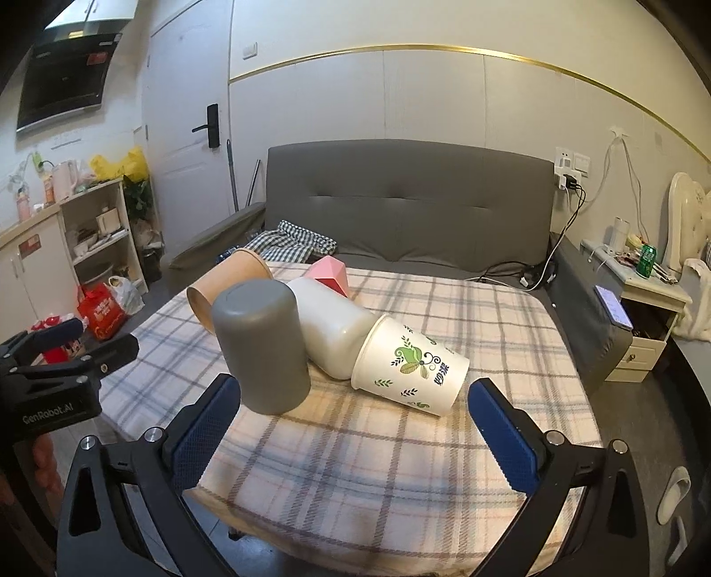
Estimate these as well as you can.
At which pixel can you see a plaid tablecloth, and how far away, in millimetres? Don't guess: give "N/A" if it isn't shown.

(401, 444), 190 mm

Range to the grey cup at (263, 345) in millimetres? Number only. Don't guess: give "N/A" if it isn't shown.

182

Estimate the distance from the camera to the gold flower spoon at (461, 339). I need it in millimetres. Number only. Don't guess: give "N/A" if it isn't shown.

N/A

